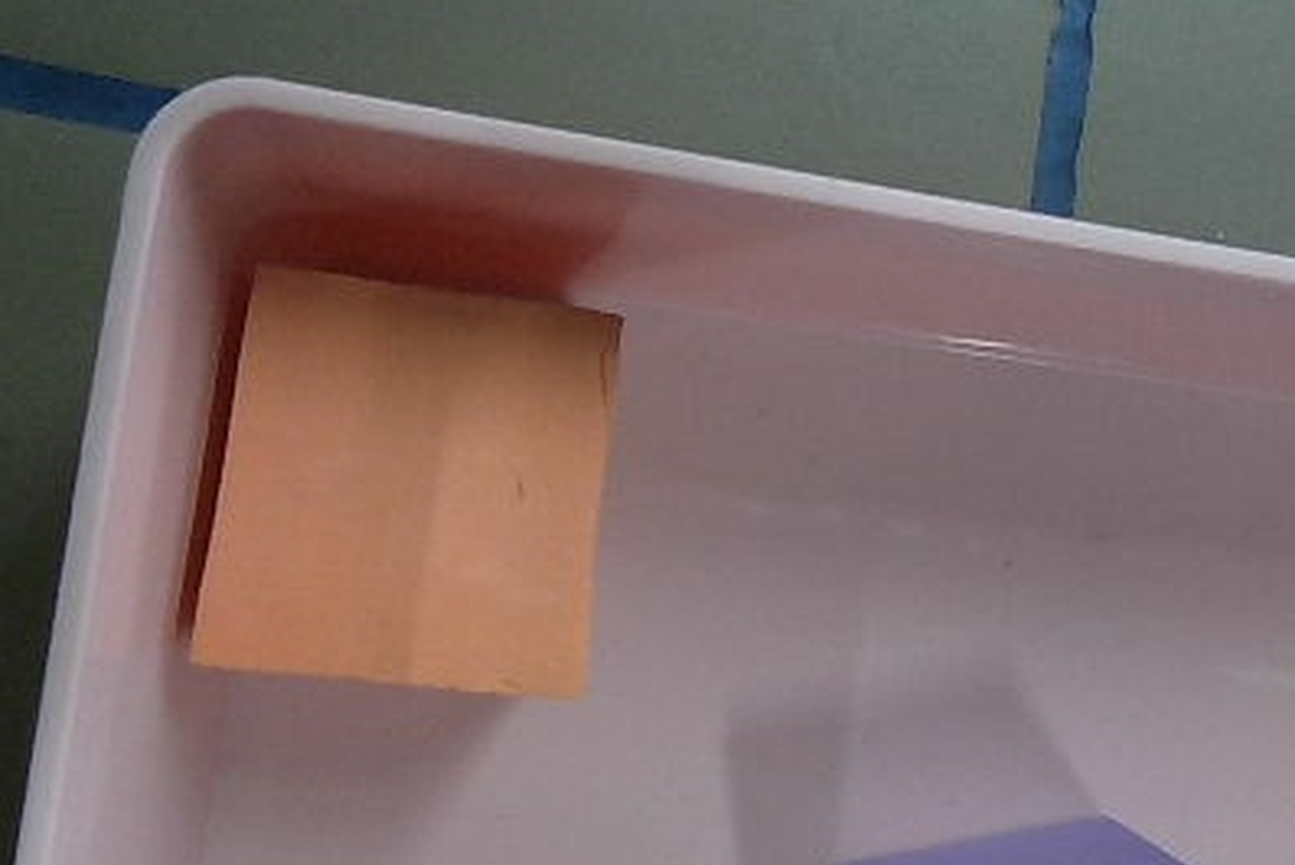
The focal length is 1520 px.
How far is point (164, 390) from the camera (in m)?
0.219
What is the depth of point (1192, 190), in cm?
34.0
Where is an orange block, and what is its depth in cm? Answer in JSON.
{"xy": [399, 530], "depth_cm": 24.2}
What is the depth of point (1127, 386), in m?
0.332
